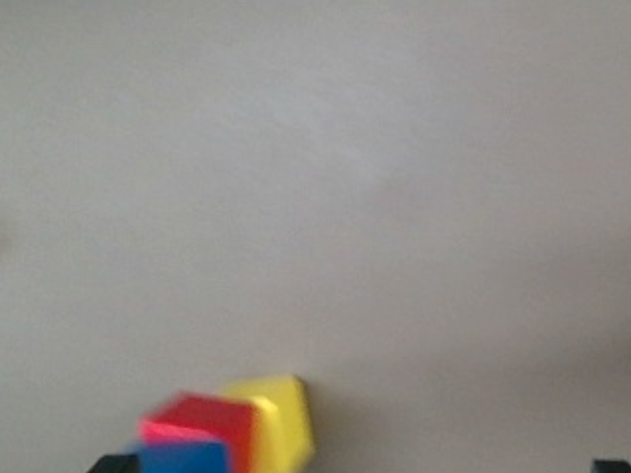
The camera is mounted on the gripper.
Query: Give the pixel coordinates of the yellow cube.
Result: [277, 424]
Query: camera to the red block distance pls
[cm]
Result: 44.5 centimetres
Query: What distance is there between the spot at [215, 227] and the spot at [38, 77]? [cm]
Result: 16.1 centimetres
